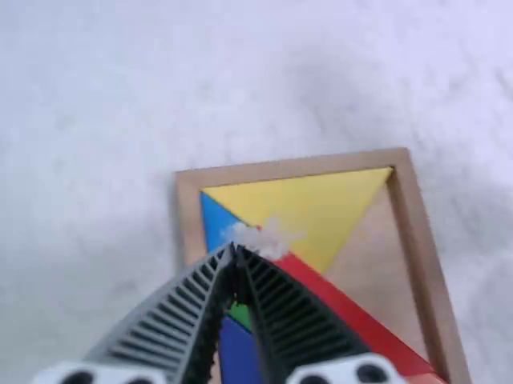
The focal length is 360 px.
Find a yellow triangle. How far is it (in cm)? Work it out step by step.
Pixel: (319, 207)
Edges: (297, 178), (306, 262)
Apparent size = √((306 - 297)² + (262 - 178)²) = 84 px
Real size ≈ 4.1 cm
Distance from the camera = focal length · real size / apparent size = 360 · 4.1 / 84 = 17.6 cm
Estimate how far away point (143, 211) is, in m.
0.176
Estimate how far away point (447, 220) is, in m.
0.188
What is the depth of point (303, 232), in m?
0.173
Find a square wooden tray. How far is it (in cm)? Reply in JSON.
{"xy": [389, 272], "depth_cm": 17.7}
